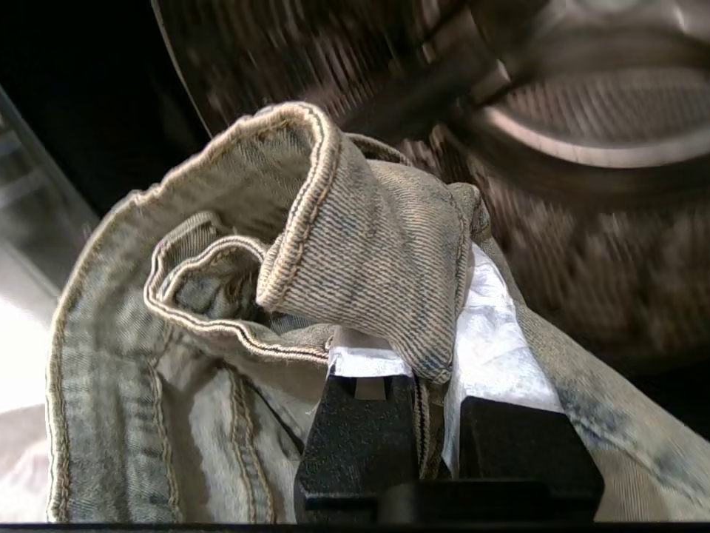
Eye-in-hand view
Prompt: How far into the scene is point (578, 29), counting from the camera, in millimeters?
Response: I'd estimate 544 mm.

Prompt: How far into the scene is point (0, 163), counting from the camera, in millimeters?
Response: I'd estimate 315 mm.

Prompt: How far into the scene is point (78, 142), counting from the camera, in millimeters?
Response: I'd estimate 307 mm.

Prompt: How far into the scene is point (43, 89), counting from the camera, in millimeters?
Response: I'd estimate 288 mm.

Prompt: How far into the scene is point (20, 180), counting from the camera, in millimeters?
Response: I'd estimate 325 mm.

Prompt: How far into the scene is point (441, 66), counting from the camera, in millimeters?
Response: I'd estimate 635 mm.

